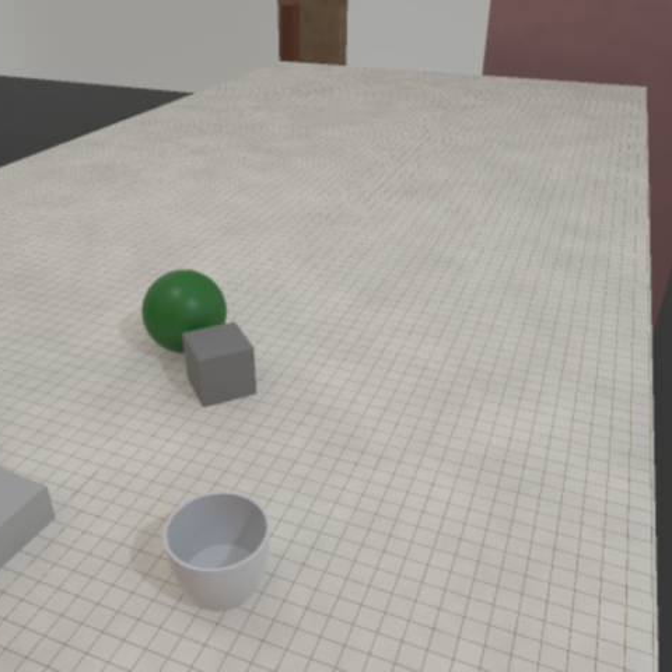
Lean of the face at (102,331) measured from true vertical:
90°
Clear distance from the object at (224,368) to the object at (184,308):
1.1 centimetres
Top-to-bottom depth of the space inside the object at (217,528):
3.2 centimetres
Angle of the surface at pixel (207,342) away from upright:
90°
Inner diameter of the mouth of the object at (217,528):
4.9 centimetres
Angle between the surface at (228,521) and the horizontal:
80°
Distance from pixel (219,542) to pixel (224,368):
14.3 centimetres
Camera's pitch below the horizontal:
31°
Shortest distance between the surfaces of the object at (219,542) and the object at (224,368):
13.0 centimetres
